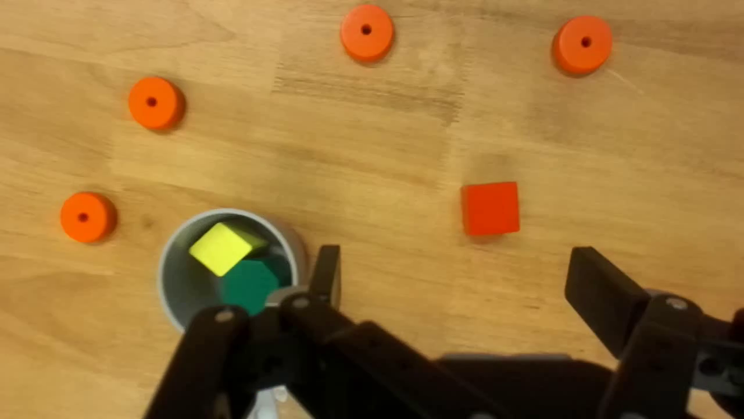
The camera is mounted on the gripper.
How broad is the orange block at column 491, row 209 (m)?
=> 0.036
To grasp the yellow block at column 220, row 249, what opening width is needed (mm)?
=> 34
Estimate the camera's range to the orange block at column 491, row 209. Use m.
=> 0.276
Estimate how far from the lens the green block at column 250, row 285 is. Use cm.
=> 27.2
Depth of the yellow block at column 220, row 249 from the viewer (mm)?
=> 274
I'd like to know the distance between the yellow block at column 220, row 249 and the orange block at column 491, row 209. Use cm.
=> 17.7
